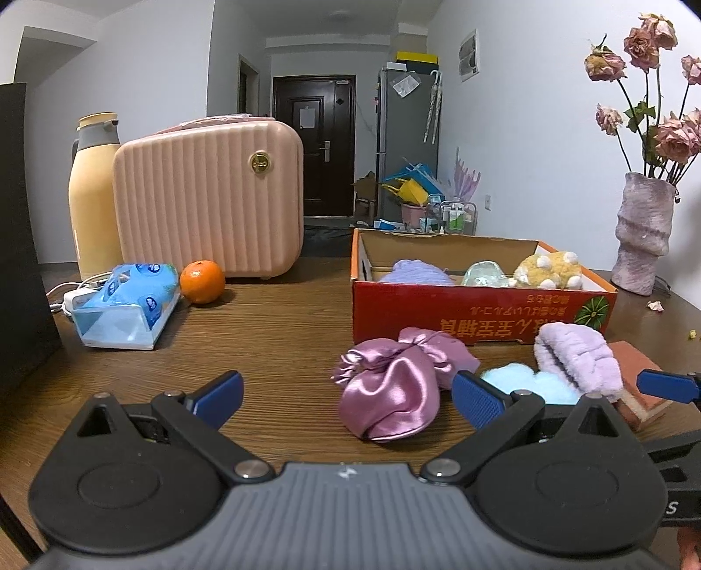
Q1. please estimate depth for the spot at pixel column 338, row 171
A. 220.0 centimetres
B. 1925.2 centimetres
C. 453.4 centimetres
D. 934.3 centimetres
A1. C.

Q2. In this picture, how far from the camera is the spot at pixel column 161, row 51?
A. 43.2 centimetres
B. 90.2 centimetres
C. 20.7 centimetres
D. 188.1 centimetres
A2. D.

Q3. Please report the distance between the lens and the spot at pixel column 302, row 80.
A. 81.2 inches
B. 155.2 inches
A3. B.

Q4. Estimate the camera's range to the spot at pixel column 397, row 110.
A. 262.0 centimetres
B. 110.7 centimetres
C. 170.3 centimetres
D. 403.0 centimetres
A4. A.

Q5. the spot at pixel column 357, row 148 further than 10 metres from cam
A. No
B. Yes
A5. A.

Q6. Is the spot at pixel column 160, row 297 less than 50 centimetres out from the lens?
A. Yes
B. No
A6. A.

